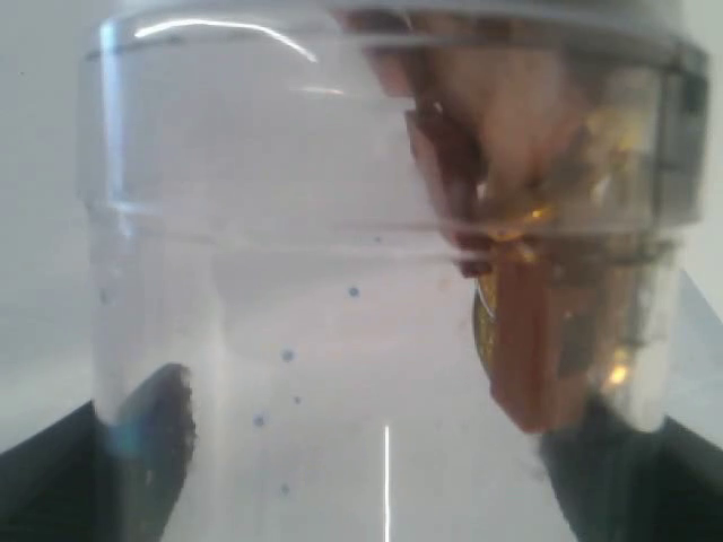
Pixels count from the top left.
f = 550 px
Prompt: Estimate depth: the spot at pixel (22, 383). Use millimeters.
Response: About 394 millimeters.

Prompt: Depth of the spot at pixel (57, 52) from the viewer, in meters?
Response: About 0.412 meters.

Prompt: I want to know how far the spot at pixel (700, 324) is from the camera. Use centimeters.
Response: About 47.9 centimeters.

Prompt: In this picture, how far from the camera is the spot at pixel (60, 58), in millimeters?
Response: About 412 millimeters.

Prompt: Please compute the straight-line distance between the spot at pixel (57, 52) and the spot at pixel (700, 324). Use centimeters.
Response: About 55.8 centimeters.

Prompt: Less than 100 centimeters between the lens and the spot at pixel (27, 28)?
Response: Yep.

